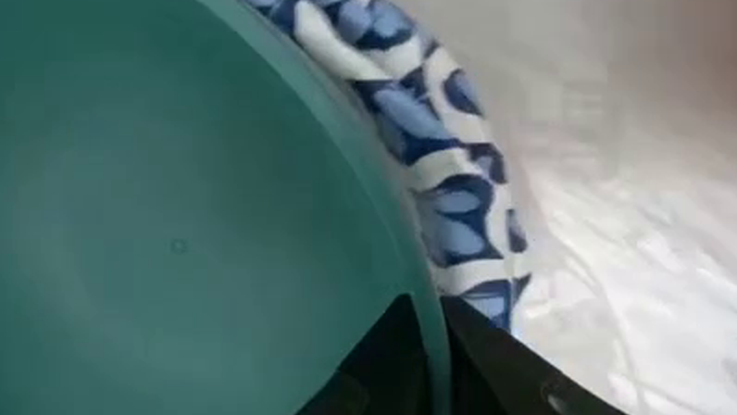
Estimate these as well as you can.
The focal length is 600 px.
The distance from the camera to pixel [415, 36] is 127 mm.
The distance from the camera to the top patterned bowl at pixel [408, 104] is 120 mm.
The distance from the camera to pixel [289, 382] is 130 mm.
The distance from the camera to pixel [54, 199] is 138 mm.
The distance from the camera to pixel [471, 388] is 77 mm.
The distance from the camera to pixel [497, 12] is 182 mm.
